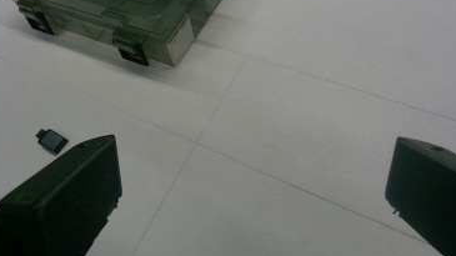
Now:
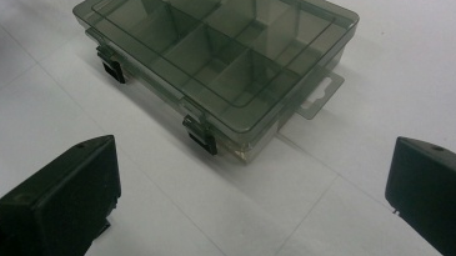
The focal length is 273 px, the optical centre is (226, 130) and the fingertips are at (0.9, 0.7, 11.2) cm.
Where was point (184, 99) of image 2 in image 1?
[106, 11]
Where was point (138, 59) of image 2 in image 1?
out of view
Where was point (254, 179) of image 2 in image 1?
[183, 75]
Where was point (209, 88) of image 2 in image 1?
out of view
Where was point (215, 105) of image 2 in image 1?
[134, 8]
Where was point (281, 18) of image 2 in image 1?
out of view
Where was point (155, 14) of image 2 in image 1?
out of view
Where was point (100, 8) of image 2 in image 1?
out of view
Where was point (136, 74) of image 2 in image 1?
[64, 24]
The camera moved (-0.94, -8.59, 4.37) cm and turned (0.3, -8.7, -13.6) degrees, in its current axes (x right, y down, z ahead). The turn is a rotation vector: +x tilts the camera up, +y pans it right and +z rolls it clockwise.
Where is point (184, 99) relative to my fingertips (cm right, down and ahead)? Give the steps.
Same point in image 1: (106, 11)
Lens distortion: small
Corrected for the turn = (106, 11) rotated by (-0.3, 8.7, 13.6) degrees = (182, -1)
Shift in y = -1 - 99 = -100 px
Pixels from centre = -1 - 130 = -131 px
Depth = (focal length * move down - pixels from centre * move ahead) / shift = (273 * (-8.59) - (-131) * 4.37) / (-100) = (-2345.07 - (-572.47)) / (-100) = -1772.6 / (-100) = 17.7 cm
Right of the camera = (x - centre x) * depth / focal length = (184 - 226) * 17.7 / 273 = -2.7 cm
Down from the camera = (y - centre y) * depth / focal length = (99 - 130) * 17.7 / 273 = -2.0 cm
From the fingertips = (right, down, depth) - fingertips = (-2.7, -2.0, 17.7) - (0.9, 0.7, 11.2) = (-3.6, -2.7, 6.5) cm
Between the fingers? no
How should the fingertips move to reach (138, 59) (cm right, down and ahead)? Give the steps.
Same point in image 1: out of view, so can't triangulate
Depth ≈ 20.0 cm
Right of the camera ≈ -6.6 cm
Down from the camera ≈ -5.3 cm
From the fingertips = (right, down, depth) - fingertips = (-6.6, -5.3, 20.0) - (0.9, 0.7, 11.2) = (-7.5, -6.0, 8.8) cm
Between the fingers? no
